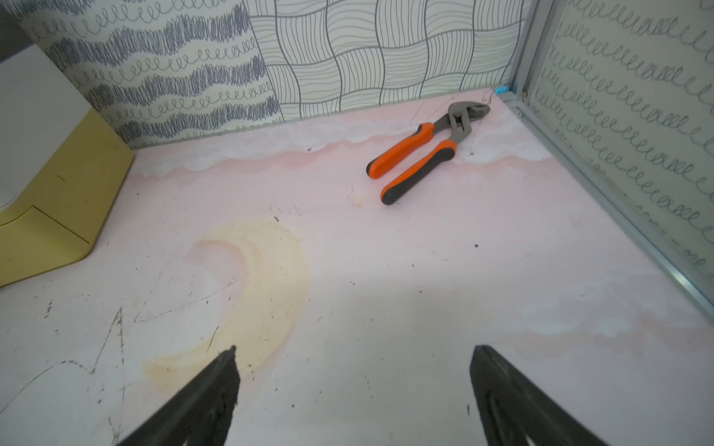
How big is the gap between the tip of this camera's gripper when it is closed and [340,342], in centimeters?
9.6

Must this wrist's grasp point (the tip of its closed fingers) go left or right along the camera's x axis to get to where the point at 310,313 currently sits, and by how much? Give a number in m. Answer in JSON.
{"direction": "left", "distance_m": 0.035}

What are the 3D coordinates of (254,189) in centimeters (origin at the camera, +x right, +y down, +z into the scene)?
(-12.1, -3.2, 30.5)

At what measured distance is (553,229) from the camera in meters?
0.218

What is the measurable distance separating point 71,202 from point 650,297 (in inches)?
20.51

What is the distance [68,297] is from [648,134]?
591 millimetres

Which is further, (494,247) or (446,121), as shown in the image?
(446,121)

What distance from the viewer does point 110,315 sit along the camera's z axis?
0.223 meters

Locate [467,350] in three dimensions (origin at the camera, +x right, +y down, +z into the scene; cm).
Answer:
(7.8, 8.4, 17.0)

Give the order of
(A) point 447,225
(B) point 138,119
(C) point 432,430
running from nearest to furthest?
(C) point 432,430
(A) point 447,225
(B) point 138,119

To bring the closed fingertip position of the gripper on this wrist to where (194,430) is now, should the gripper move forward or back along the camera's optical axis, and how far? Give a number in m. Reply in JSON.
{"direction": "back", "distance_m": 0.024}

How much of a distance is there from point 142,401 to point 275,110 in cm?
37.9

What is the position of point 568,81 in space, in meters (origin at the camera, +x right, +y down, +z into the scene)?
(0.288, -0.171, 0.334)

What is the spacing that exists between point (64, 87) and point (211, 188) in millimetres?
201

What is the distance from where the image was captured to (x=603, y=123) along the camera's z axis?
294mm

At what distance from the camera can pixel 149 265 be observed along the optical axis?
0.253m

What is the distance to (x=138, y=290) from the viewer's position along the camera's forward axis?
235mm

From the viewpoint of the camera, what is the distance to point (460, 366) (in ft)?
0.542

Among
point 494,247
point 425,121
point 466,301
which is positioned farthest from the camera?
point 425,121

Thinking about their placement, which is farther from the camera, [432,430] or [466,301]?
[466,301]

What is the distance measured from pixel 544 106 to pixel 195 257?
1.658 feet

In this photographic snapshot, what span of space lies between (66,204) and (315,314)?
288mm

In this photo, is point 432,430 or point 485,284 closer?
point 432,430

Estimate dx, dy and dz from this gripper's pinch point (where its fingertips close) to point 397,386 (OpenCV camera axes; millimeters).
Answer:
(28, 52, 68)

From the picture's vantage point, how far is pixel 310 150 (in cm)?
34.2

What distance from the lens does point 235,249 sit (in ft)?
0.827

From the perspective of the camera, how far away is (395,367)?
170 millimetres
